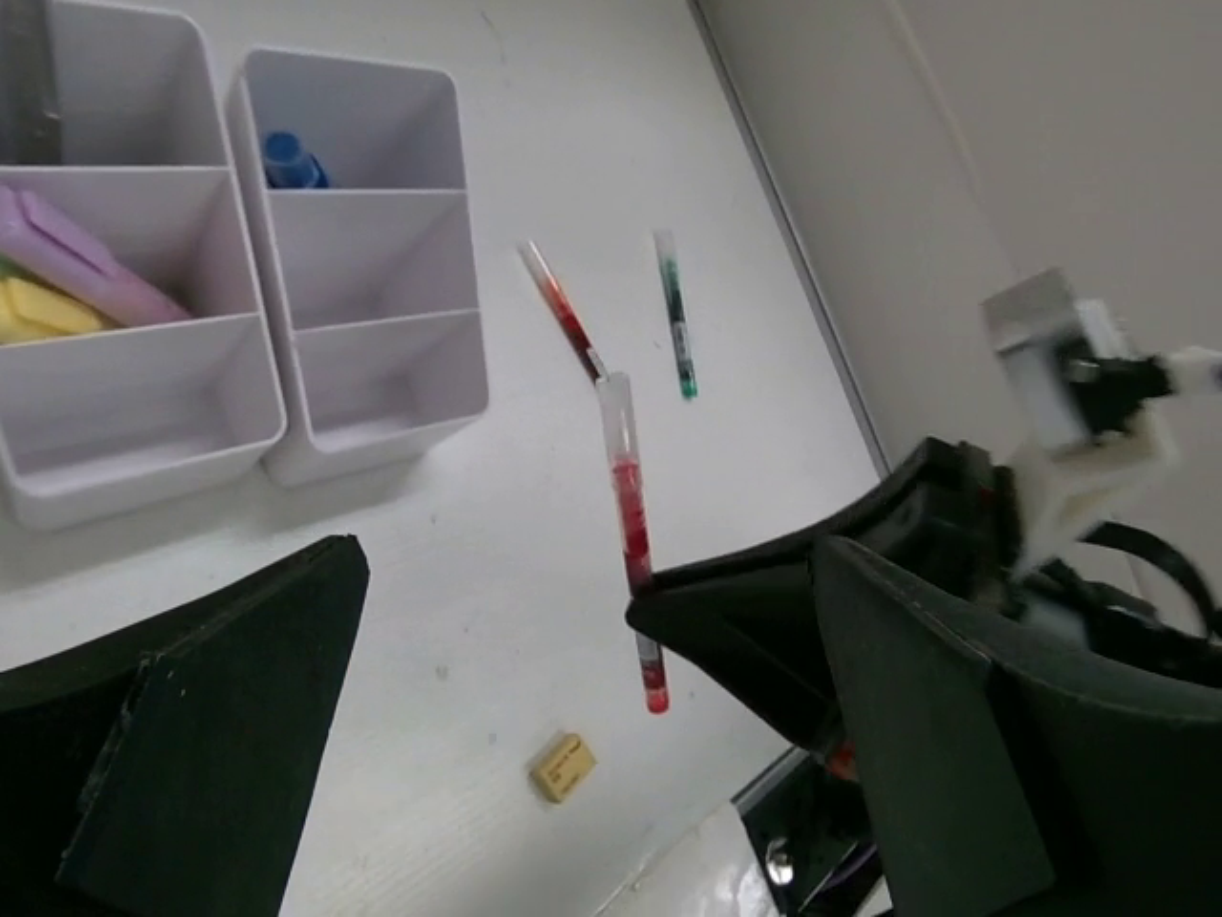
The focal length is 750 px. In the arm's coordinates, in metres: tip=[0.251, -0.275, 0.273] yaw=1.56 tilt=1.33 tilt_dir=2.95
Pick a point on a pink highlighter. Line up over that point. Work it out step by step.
Pink highlighter: pixel (88, 258)
Going straight down, the gripper lands at: (269, 674)
Error right in the picture: about -0.103 m
Error up in the picture: about 0.124 m
Picture right, in the arm's axes = (cos(yaw), sin(yaw)) = (cos(1.56), sin(1.56)) = (0.011, 1.000)
Picture up, in the arm's axes = (-sin(yaw), cos(yaw)) = (-1.000, 0.011)
Move = error right * picture right + error up * picture up = -0.103 * (0.011, 1.000) + 0.124 * (-1.000, 0.011) = (-0.125, -0.102) m
New position = tip + move = (0.251, -0.275) + (-0.125, -0.102) = (0.126, -0.377) m
Distance to move = sqrt((-0.125)^2 + (-0.102)^2) = 0.161 m
Lined up before the move (within 0.02 m)? 0.161 >= 0.02, so no
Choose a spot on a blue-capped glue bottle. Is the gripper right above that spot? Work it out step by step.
Blue-capped glue bottle: pixel (289, 159)
Going straight down, the gripper lands at: (269, 674)
Error right in the picture: about -0.051 m, ignoring height (the point only appears right of the landing spot because of the viewpoint)
Error up in the picture: about 0.179 m
Picture right, in the arm's axes = (cos(yaw), sin(yaw)) = (cos(1.56), sin(1.56)) = (0.011, 1.000)
Picture up, in the arm's axes = (-sin(yaw), cos(yaw)) = (-1.000, 0.011)
Move = error right * picture right + error up * picture up = -0.051 * (0.011, 1.000) + 0.179 * (-1.000, 0.011) = (-0.180, -0.049) m
New position = tip + move = (0.251, -0.275) + (-0.180, -0.049) = (0.071, -0.324) m
Distance to move = sqrt((-0.180)^2 + (-0.049)^2) = 0.187 m
Lined up (within 0.02 m)? 0.187 >= 0.02, so no
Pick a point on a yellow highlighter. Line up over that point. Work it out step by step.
Yellow highlighter: pixel (27, 308)
Going straight down, the gripper lands at: (269, 674)
Error right in the picture: about -0.115 m
Error up in the picture: about 0.101 m
Picture right, in the arm's axes = (cos(yaw), sin(yaw)) = (cos(1.56), sin(1.56)) = (0.011, 1.000)
Picture up, in the arm's axes = (-sin(yaw), cos(yaw)) = (-1.000, 0.011)
Move = error right * picture right + error up * picture up = -0.115 * (0.011, 1.000) + 0.101 * (-1.000, 0.011) = (-0.102, -0.114) m
New position = tip + move = (0.251, -0.275) + (-0.102, -0.114) = (0.149, -0.389) m
Distance to move = sqrt((-0.102)^2 + (-0.114)^2) = 0.153 m
Lined up before the move (within 0.02 m)? 0.153 >= 0.02, so no
